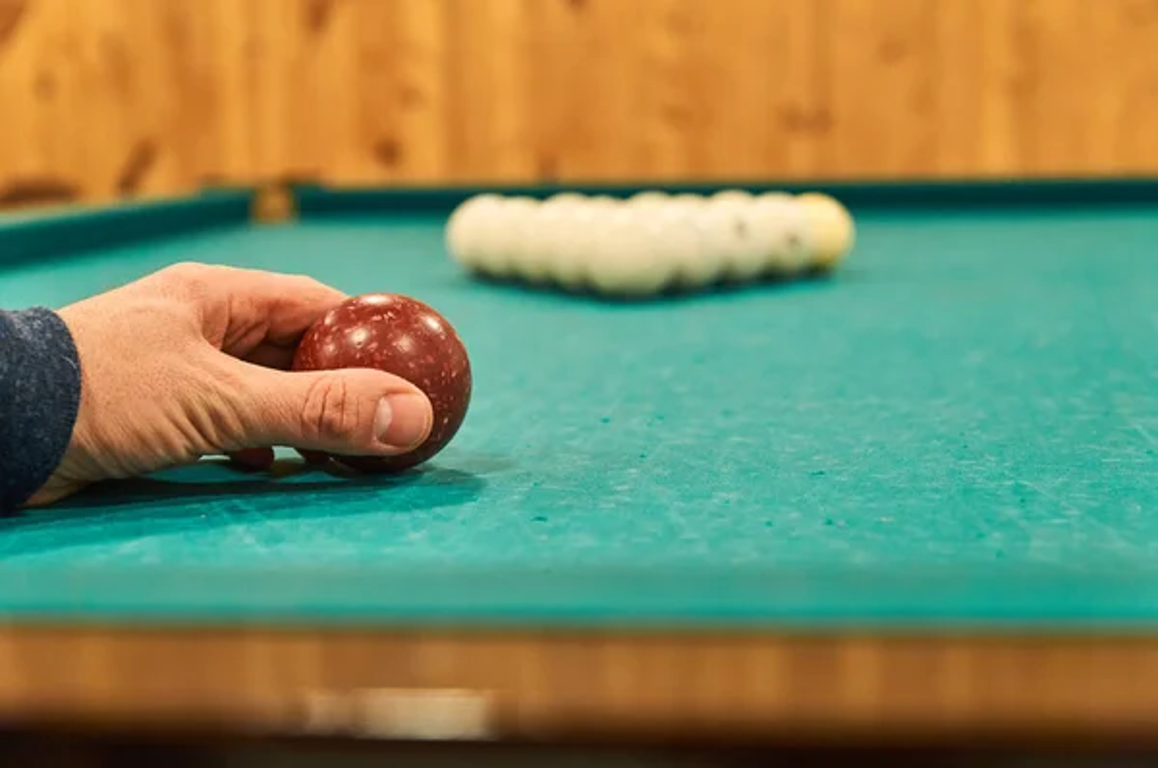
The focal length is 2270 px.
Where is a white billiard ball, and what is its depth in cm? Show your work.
Position in the image: (630, 255)
Endpoints: (620, 207), (639, 296)
Apparent size = sqrt((639 - 620)**2 + (296 - 207)**2) = 91 px
True size ~ 6.3 cm
Distance = focal length * true size / apparent size = 2270 * 6.3 / 91 = 157.2 cm
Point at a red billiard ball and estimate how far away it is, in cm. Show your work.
Position in the image: (398, 356)
Endpoints: (338, 305), (460, 425)
Apparent size = sqrt((460 - 338)**2 + (425 - 305)**2) = 171 px
True size ~ 7.3 cm
Distance = focal length * true size / apparent size = 2270 * 7.3 / 171 = 96.9 cm
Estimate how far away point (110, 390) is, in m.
0.892
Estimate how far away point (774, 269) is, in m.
1.722
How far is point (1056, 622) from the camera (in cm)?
66.3
